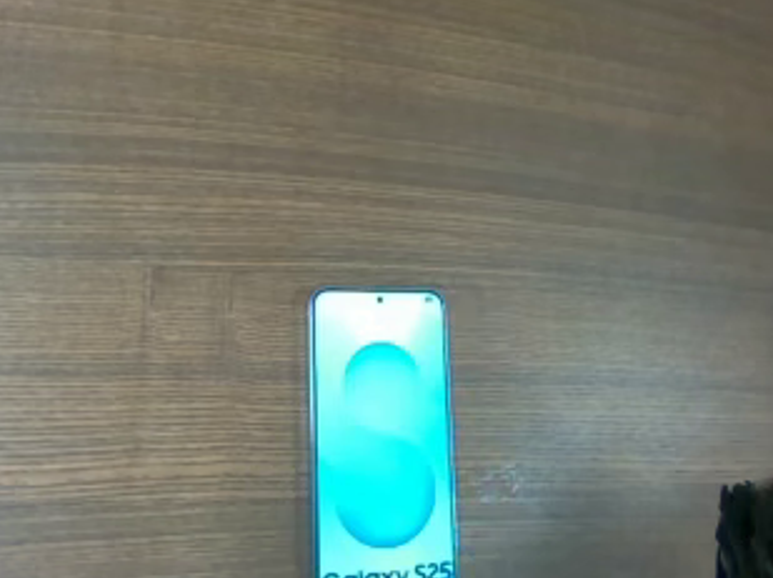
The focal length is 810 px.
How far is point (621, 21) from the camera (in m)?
0.501
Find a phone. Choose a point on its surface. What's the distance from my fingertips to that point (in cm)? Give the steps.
Where the fingertips would meet: pixel (348, 525), depth ≈ 9.5 cm
Phone: pixel (381, 334), depth ≈ 39.4 cm
Ahead = object depth − fingertip depth = 39.4 − 9.5 = 29.9 cm
Right of the fingertips ≈ 1.3 cm
Down from the fingertips ≈ 1.3 cm
Straight-line distance = √(ahead² + right² + down²) = √(29.9² + 1.3² + 1.3²) = 30.0 cm
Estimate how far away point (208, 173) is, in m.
0.390
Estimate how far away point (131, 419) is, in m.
0.355
